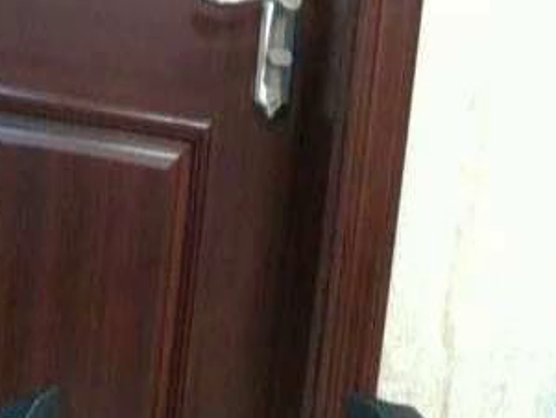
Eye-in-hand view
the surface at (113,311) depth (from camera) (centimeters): 70.4
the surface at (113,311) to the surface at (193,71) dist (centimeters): 23.6
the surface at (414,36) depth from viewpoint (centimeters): 65.4
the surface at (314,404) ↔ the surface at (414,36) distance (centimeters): 30.7
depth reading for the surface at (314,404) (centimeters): 66.2
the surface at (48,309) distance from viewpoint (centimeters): 68.3
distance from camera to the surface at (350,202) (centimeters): 65.2
